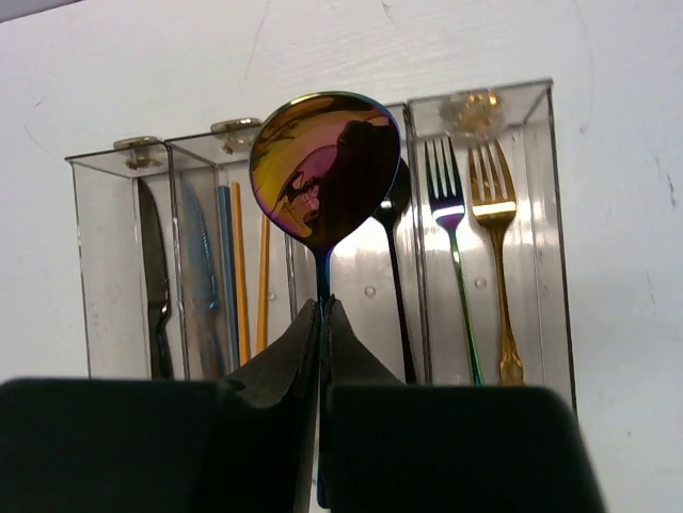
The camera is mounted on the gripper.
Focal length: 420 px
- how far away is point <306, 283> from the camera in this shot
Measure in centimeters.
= 32.0
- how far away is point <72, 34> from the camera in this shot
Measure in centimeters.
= 36.5
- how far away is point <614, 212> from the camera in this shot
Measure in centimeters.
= 27.7
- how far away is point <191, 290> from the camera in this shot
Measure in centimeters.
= 34.1
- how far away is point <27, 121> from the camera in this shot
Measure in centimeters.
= 37.6
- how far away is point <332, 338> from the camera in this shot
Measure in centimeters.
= 10.4
